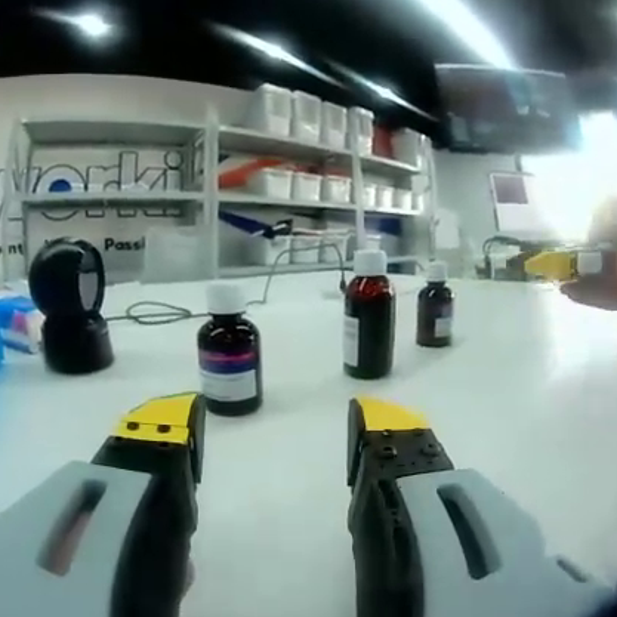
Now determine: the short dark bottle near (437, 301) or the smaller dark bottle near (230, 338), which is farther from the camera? the short dark bottle
